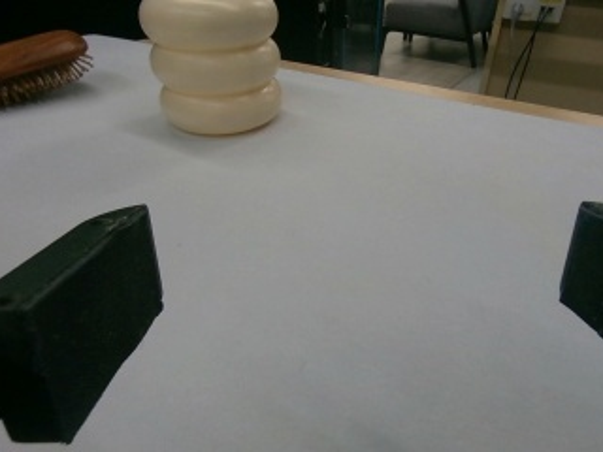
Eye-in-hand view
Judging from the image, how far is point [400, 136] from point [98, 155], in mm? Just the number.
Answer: 237
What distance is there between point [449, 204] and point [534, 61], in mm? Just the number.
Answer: 1356
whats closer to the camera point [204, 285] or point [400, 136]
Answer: point [204, 285]
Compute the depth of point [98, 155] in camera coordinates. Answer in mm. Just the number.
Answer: 319
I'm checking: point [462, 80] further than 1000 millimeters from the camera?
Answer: yes
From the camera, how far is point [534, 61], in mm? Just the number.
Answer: 1296
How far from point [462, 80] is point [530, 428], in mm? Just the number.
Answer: 3093
